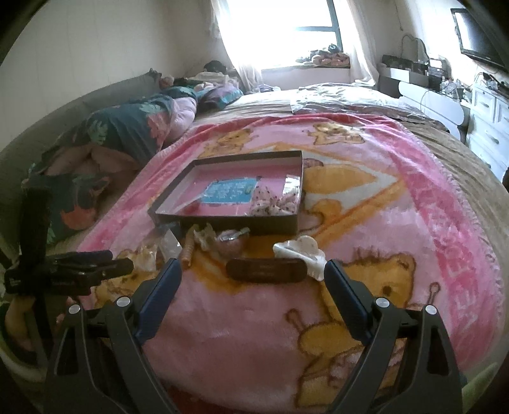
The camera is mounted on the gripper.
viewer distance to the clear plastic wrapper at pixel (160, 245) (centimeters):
31.5
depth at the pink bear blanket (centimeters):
30.8
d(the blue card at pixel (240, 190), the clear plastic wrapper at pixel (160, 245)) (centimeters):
19.7
